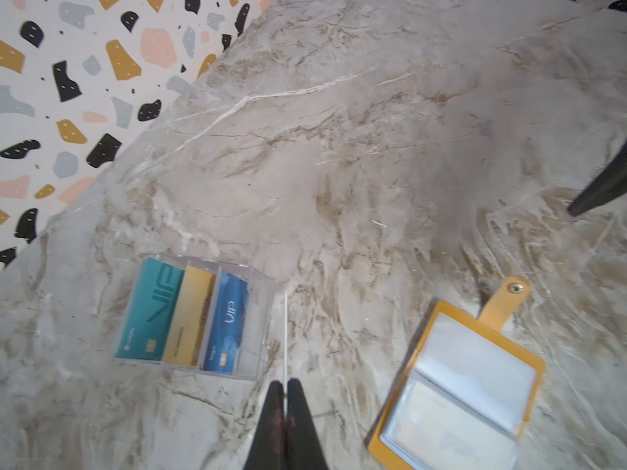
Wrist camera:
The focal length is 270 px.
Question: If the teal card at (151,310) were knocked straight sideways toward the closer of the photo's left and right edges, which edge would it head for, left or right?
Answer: left

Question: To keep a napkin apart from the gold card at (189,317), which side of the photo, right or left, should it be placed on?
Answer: right

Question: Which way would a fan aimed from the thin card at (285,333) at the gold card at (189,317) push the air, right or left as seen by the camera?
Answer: left

